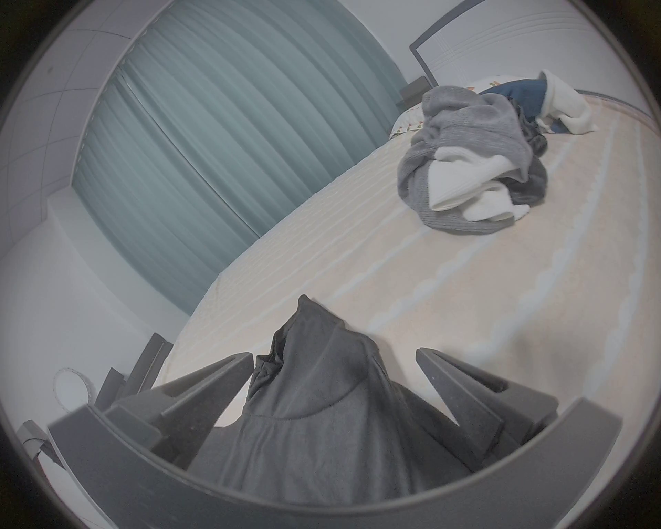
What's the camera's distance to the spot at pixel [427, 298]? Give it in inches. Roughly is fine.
6
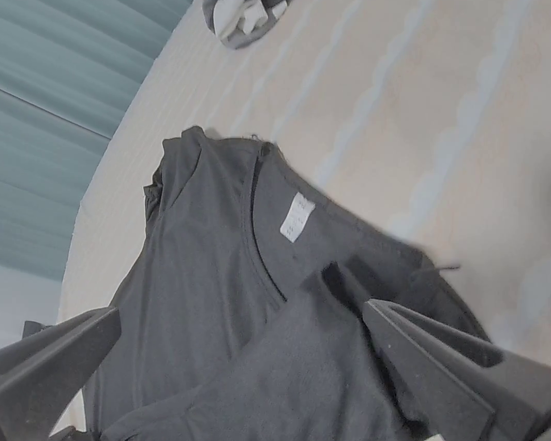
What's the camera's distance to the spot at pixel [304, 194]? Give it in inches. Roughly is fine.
8
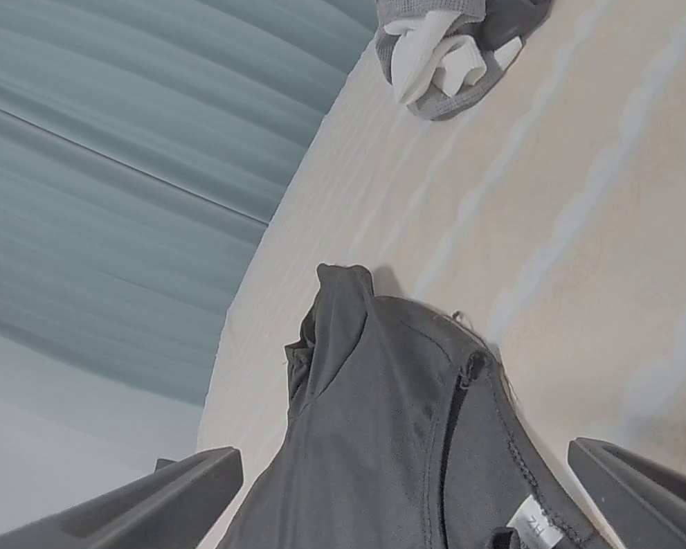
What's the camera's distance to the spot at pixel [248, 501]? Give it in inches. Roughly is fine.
16
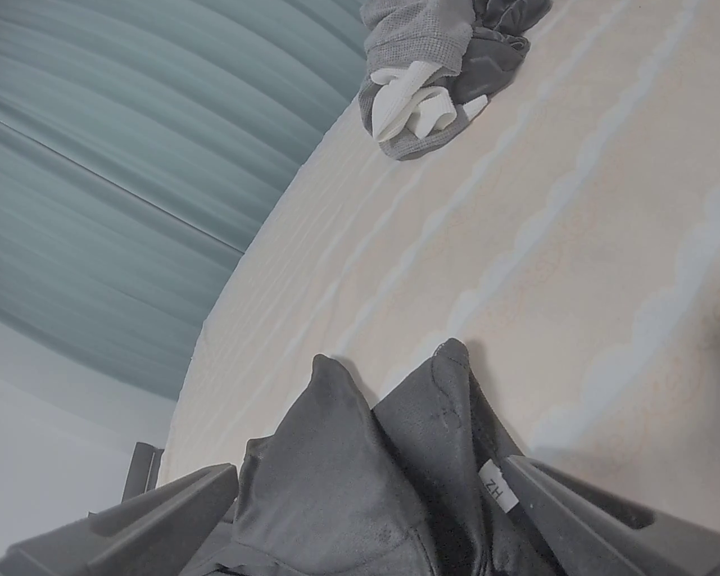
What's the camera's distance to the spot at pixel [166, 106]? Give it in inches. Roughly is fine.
44
